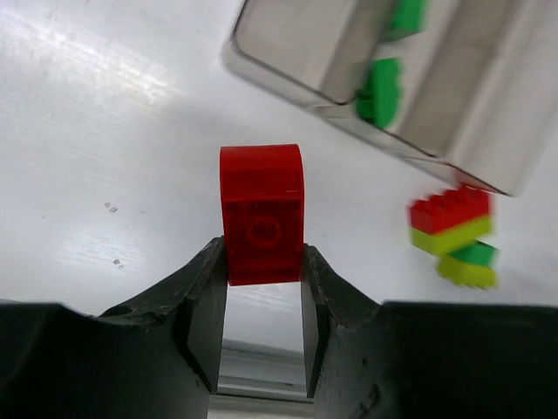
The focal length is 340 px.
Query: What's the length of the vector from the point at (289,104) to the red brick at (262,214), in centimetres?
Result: Best guess: 15.2 cm.
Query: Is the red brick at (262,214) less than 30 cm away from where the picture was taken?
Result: Yes
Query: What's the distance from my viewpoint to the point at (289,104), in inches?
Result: About 10.0 in.
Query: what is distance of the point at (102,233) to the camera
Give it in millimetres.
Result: Close to 238 mm.
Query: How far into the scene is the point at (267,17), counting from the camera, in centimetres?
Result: Roughly 23.3 cm.
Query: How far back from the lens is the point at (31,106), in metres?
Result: Maybe 0.207 m.
